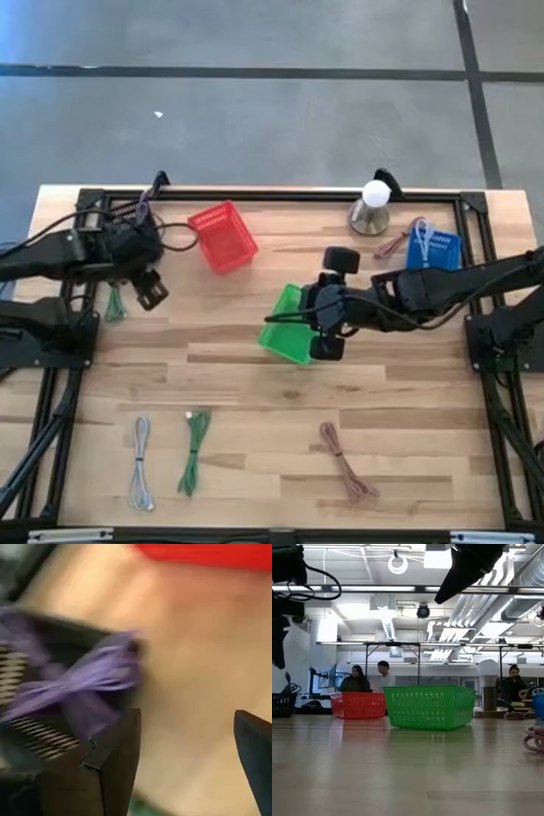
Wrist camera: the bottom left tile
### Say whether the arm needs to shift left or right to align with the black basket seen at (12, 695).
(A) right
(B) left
B

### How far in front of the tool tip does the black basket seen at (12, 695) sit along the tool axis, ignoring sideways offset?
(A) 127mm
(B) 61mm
A

